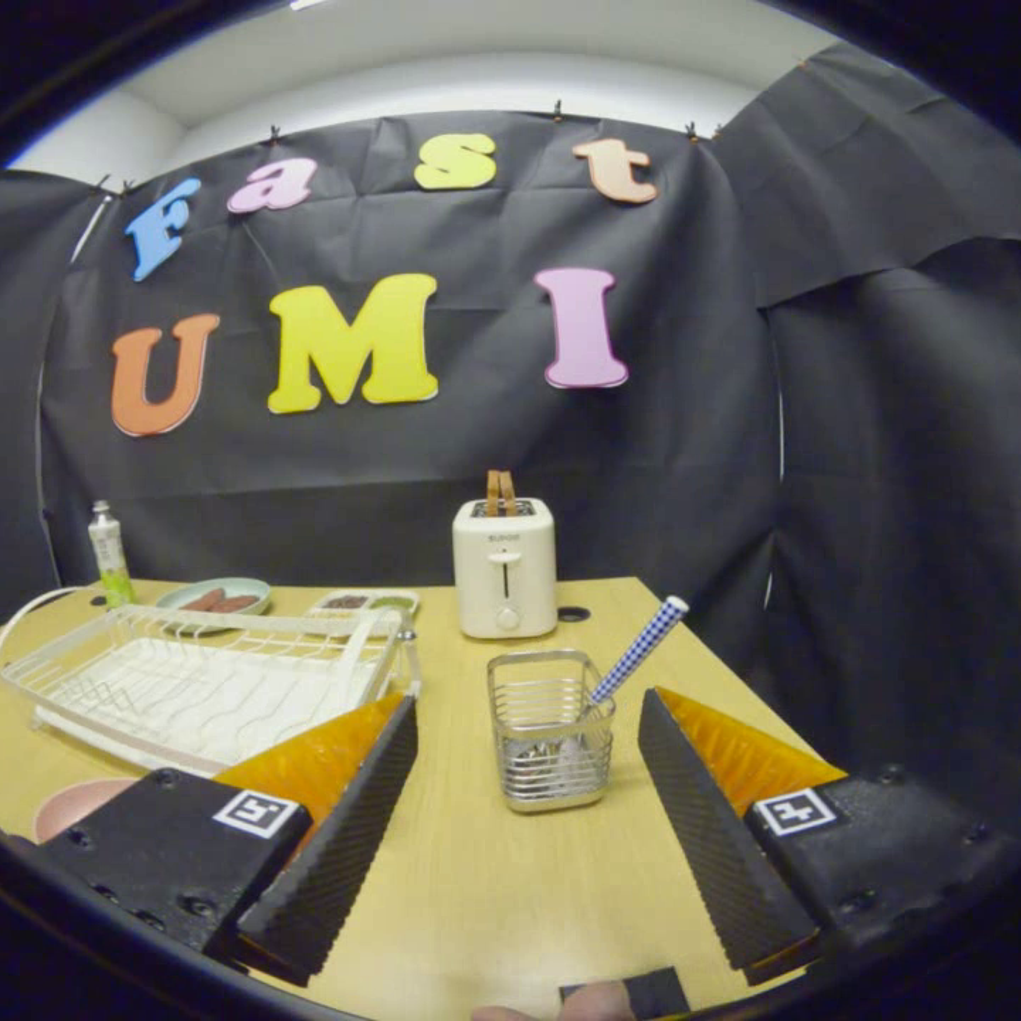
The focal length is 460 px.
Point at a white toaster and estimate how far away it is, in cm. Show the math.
Location: (504, 567)
Edge pixels: (454, 571), (554, 566)
Apparent span = √((554 - 454)² + (571 - 566)²) = 100 px
Physical span ≈ 11.8 cm
Distance from the camera = focal length · physical span / apparent span = 460 · 11.8 / 100 = 54.3 cm
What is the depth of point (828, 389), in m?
0.689
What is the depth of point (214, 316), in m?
0.704
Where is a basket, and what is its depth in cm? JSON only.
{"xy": [548, 731], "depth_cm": 23.4}
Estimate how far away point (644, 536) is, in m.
0.903
